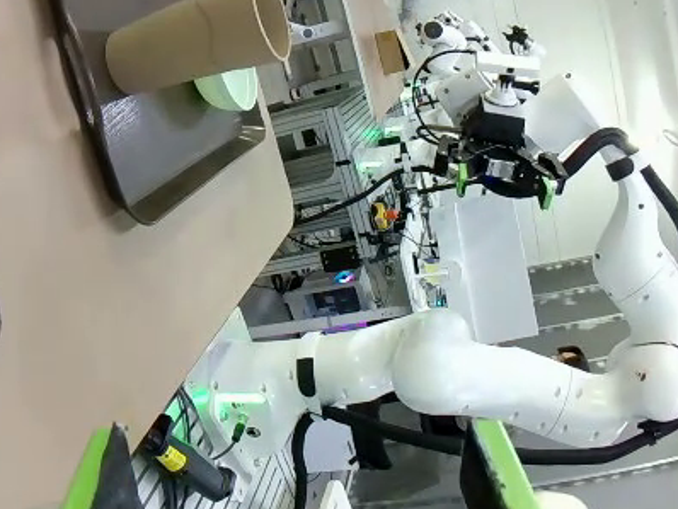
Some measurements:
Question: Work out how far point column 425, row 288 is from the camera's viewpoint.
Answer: 2.63 m

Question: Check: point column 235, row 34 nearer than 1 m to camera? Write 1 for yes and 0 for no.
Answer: 1

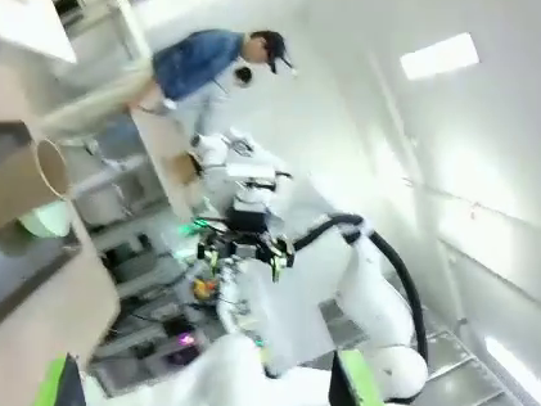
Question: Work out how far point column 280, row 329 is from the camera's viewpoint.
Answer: 2.45 m

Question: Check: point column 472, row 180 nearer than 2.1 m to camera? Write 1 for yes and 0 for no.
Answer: 0

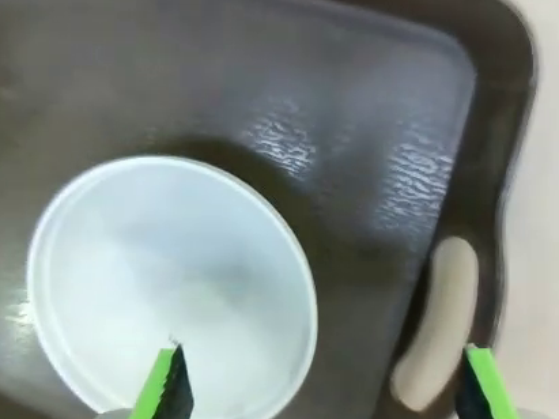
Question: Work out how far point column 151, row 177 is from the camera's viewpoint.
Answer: 0.19 m

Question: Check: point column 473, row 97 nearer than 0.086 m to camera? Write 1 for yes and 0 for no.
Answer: 0

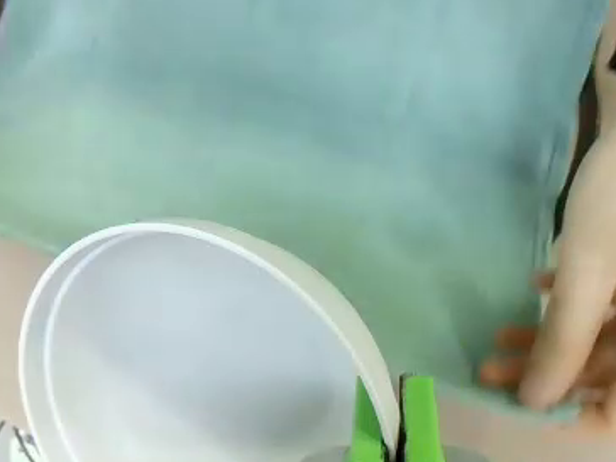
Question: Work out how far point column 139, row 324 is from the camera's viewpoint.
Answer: 0.17 m

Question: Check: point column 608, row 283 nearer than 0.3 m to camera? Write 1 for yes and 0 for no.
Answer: 1

